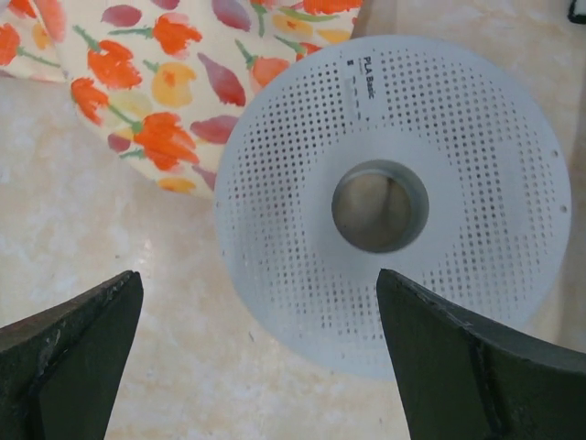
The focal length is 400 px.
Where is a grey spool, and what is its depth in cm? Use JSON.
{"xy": [391, 104], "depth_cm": 22.8}
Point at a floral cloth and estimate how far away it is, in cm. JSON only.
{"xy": [165, 63], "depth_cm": 25.1}
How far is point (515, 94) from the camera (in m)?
0.217
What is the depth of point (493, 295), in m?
0.214
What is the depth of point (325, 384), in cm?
29.6
